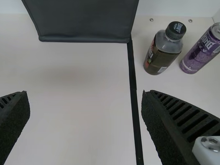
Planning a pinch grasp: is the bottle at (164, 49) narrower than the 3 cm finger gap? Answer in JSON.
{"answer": false}

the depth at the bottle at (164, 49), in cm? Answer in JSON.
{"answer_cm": 38.6}

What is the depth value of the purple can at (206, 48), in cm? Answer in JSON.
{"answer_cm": 39.5}

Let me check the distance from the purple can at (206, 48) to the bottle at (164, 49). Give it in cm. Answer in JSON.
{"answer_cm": 10.9}

